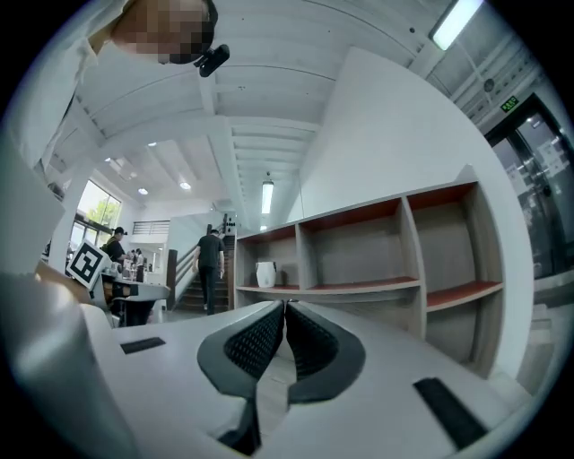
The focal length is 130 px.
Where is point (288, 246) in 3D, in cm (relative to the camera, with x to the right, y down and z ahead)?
(0.2, 6.6, 58.6)

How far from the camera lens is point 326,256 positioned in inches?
19.06

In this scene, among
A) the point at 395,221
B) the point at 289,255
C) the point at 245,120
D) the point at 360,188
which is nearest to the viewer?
the point at 395,221

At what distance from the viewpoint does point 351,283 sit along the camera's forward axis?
1.320 ft

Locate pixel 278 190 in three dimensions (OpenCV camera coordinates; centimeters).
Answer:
(-21.8, -94.3, 305.4)

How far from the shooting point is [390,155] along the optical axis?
579mm

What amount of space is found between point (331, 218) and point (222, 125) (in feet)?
5.55

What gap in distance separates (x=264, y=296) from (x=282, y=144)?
82.27 inches

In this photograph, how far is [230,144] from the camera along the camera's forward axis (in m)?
1.63

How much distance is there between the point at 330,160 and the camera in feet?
4.16

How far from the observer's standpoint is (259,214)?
420.4 cm

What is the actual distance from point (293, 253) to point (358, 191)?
695mm

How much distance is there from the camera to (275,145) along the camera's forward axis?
74.33 inches

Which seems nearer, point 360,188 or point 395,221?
point 395,221

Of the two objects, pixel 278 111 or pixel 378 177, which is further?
pixel 278 111

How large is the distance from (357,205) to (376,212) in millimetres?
79

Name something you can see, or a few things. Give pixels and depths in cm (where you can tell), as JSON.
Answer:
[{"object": "cup", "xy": [265, 274], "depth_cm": 47.3}, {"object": "person", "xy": [211, 266]}]

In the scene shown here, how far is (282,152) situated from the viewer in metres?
2.03
